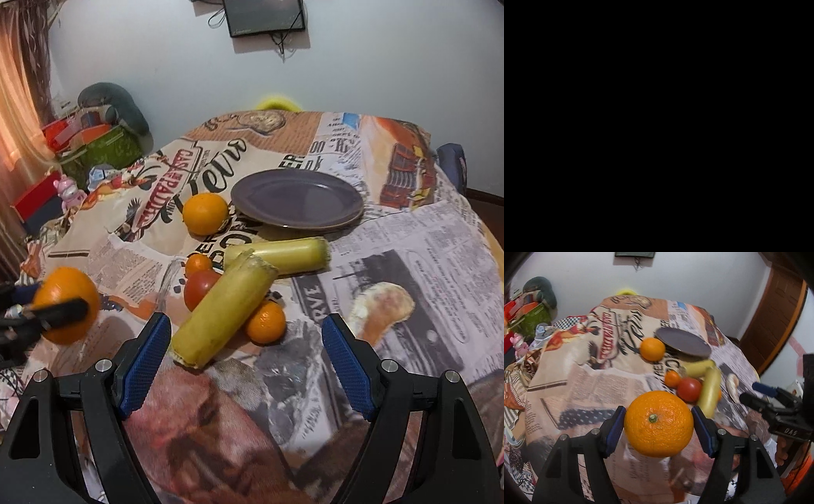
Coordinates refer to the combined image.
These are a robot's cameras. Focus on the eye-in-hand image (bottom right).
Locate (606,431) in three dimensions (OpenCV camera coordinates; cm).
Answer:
(-3.8, 3.9, 7.4)

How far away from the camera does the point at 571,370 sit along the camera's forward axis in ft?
0.723

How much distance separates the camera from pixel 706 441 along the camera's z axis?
0.231ft

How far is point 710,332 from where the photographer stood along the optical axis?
0.500 meters

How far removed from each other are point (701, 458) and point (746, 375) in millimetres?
349

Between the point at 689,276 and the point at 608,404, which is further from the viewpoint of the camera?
the point at 689,276

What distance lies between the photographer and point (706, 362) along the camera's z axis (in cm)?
28.7

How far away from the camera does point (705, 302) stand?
1.299m

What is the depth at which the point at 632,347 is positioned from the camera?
31.0 centimetres

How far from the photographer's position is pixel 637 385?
237 mm

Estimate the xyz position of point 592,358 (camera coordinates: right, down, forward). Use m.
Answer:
(-0.161, -0.044, 0.253)

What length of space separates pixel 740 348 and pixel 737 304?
89.6 centimetres

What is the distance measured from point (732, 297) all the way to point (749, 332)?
0.783 metres

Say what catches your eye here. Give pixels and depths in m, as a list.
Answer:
- table [585, 384]: 0.211 m

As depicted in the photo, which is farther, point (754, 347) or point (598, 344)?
point (754, 347)

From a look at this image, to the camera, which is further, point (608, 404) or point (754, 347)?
point (754, 347)

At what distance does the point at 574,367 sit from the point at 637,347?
0.173 meters

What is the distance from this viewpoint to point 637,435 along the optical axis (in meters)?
0.084
